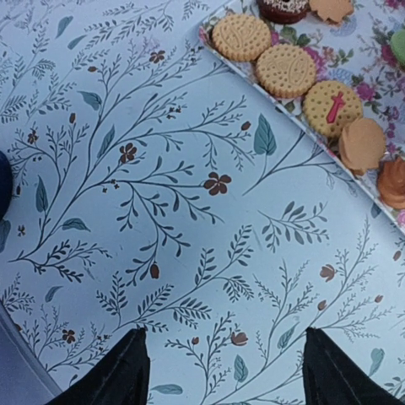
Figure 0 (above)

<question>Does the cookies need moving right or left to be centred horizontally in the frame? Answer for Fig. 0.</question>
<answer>left</answer>
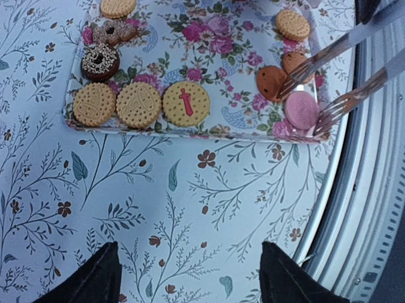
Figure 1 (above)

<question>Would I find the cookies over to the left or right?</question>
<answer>left</answer>
